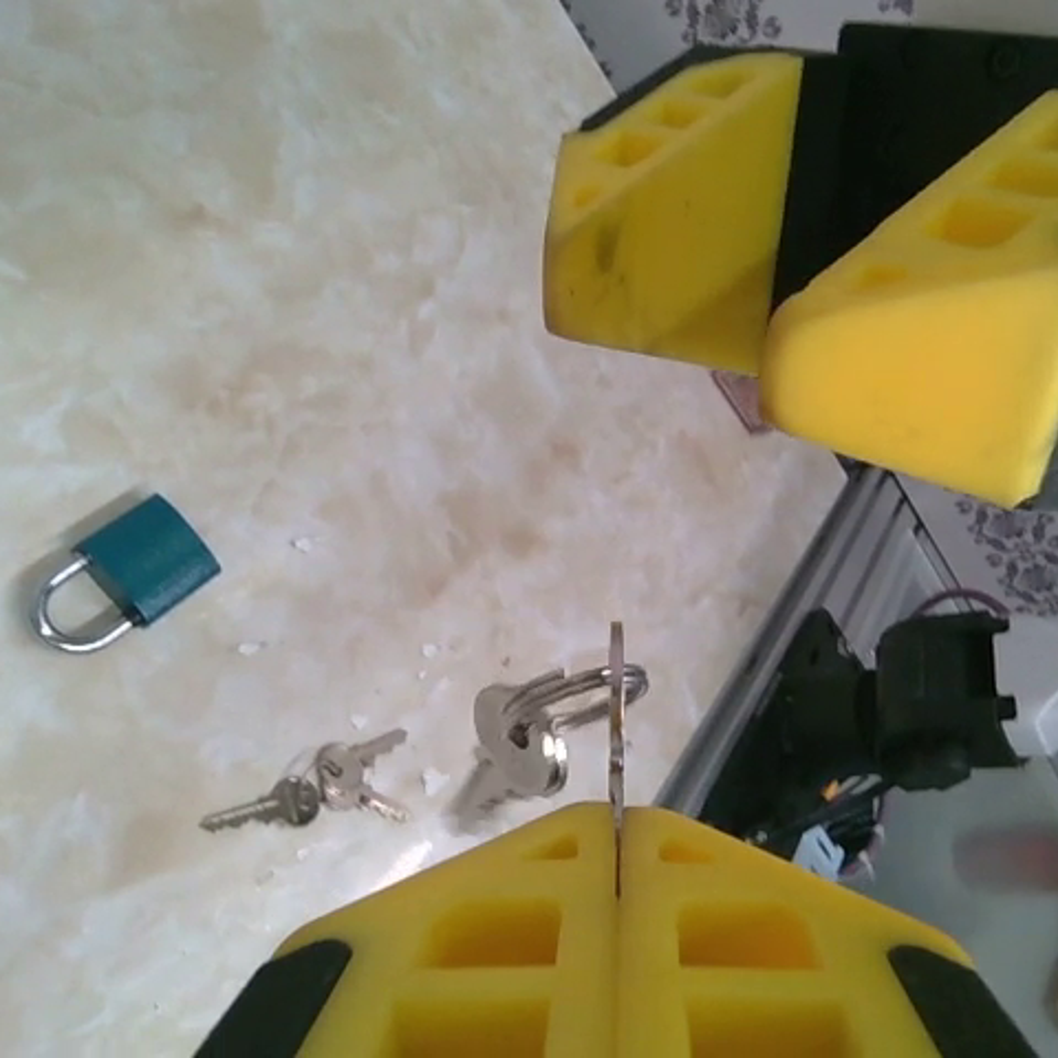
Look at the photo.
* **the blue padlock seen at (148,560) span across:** 3.6 cm
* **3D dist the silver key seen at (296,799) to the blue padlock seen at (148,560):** 10.5 cm
